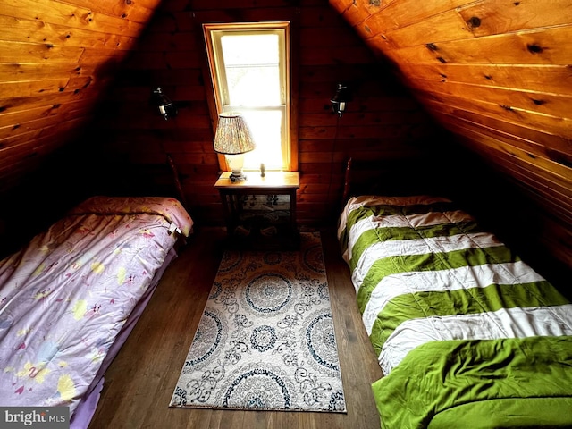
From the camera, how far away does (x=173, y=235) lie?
7.25ft

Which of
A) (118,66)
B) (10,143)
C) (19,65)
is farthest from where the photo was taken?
(118,66)

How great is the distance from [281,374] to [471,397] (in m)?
1.00

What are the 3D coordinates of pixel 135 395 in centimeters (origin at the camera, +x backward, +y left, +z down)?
(-148, 89, 106)

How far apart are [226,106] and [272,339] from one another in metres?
1.95

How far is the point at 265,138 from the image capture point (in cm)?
241

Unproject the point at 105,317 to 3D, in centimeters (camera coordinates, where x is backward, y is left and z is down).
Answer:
(-145, 104, 59)

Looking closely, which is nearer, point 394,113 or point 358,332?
point 358,332

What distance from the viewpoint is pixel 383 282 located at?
152cm

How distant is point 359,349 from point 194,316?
1.22 metres

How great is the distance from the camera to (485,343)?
110 centimetres

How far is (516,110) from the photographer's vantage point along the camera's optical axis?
40.2 inches

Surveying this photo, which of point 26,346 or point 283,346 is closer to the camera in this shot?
point 26,346

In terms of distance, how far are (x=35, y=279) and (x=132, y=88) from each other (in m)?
1.59

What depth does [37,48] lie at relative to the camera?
45.9 inches

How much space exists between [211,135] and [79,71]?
0.98 metres

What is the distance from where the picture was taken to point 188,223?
8.02 ft

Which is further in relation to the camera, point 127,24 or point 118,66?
point 118,66

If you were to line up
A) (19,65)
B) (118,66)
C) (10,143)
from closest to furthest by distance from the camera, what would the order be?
1. (19,65)
2. (10,143)
3. (118,66)

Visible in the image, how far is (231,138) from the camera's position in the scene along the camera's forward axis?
79.0 inches

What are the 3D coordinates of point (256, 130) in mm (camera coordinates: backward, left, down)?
(-2385, 283, -790)

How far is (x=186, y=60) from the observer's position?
202 cm

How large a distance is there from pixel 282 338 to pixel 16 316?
1519 mm
